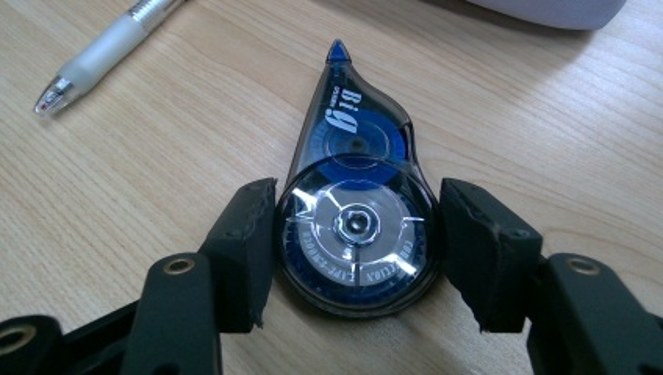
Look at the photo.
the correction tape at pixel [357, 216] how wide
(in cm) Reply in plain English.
Width-wise, the correction tape at pixel [357, 216] comes in at 4.1cm.
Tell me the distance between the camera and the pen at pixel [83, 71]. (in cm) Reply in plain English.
Relative to the camera, the pen at pixel [83, 71] sits at a depth of 13.2cm.
